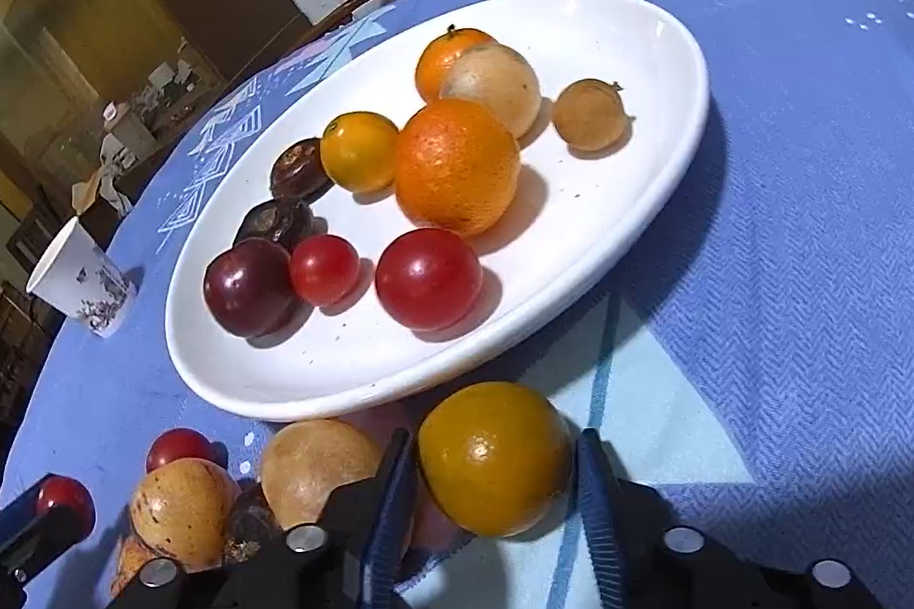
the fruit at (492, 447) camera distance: 10.4 centimeters.
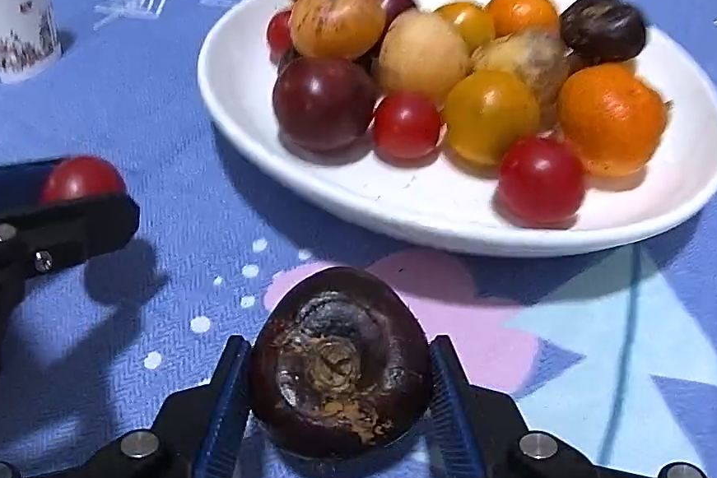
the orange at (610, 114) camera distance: 17.0 centimeters.
